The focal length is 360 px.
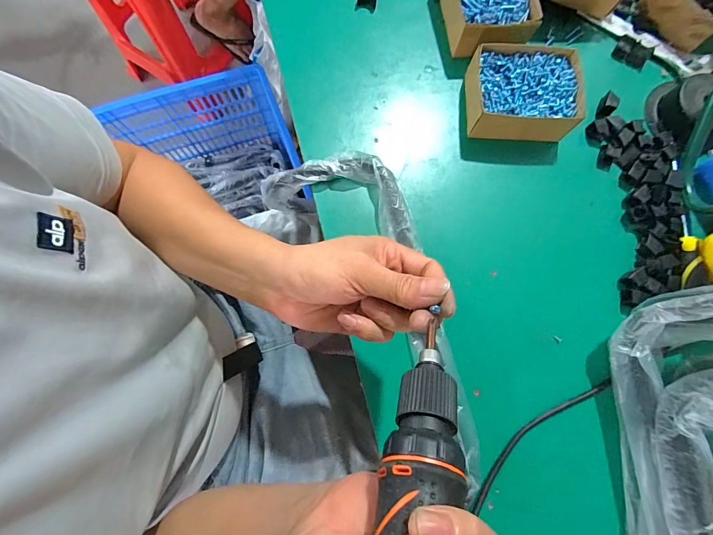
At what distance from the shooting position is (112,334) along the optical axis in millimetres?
248

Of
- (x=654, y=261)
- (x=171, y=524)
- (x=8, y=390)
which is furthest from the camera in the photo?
(x=654, y=261)

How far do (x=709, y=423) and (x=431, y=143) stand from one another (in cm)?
40.6

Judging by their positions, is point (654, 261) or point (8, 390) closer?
point (8, 390)

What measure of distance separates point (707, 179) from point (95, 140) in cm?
68.5

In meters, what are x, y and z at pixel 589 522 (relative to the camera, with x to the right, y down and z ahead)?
(0.269, 0.294, 0.412)

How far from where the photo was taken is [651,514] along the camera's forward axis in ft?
1.181

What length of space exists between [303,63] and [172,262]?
33.7 centimetres

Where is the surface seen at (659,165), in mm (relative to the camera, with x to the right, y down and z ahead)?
(381, -129, 449)

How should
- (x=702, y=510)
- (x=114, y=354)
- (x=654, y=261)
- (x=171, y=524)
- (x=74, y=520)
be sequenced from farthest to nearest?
(x=654, y=261) > (x=702, y=510) > (x=171, y=524) > (x=114, y=354) > (x=74, y=520)

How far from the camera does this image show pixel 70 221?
0.234 metres

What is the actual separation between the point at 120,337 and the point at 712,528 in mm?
531

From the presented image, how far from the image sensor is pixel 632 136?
18.05 inches

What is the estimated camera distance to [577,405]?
417mm

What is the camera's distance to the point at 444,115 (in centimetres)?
47.3

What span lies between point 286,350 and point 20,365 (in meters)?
0.349

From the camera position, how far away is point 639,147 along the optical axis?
456mm

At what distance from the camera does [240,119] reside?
104.1cm

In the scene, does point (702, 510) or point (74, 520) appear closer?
point (74, 520)

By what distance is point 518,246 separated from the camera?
44.6 centimetres

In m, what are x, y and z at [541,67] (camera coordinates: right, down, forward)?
(0.231, -0.249, 0.445)

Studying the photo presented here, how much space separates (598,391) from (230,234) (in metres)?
0.436

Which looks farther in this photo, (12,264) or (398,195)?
(398,195)
